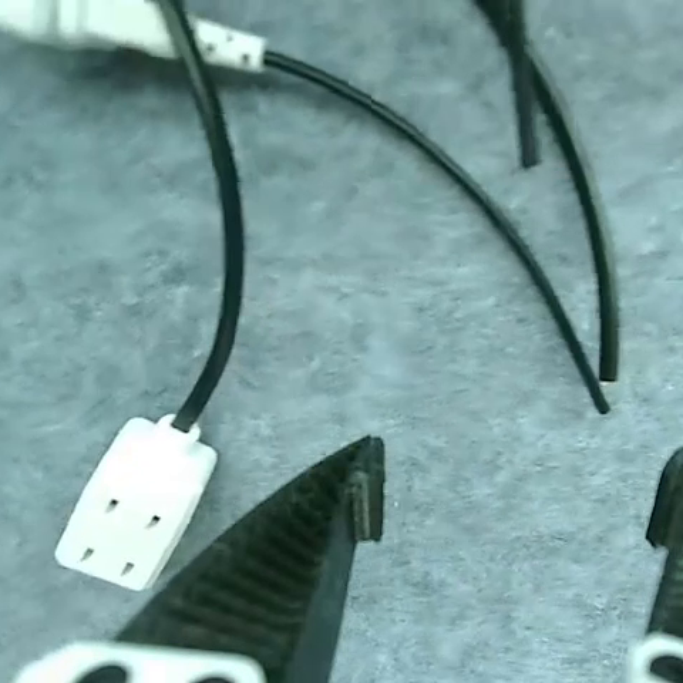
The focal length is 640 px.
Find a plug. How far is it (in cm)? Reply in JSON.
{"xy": [137, 504], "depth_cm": 17.8}
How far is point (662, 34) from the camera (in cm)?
15.0
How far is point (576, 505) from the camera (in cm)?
20.2
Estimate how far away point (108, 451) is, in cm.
17.8
